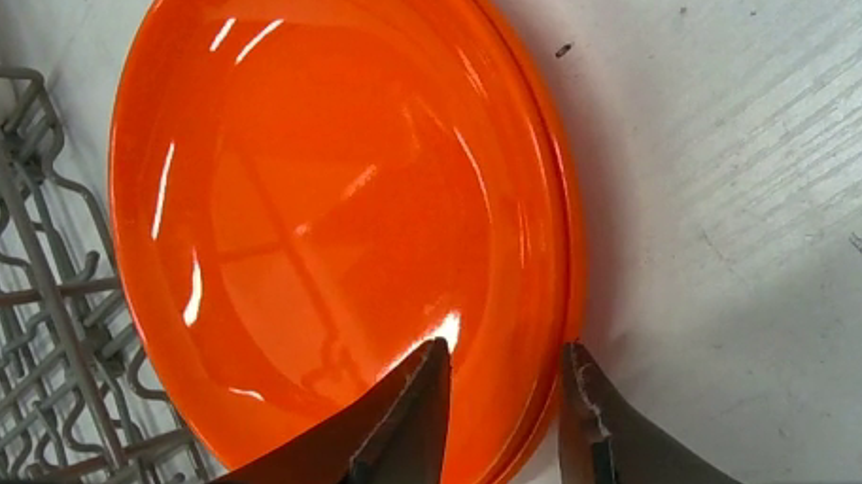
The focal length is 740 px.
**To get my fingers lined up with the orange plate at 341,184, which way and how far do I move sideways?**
45 mm left.

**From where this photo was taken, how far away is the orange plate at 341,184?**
195 mm.

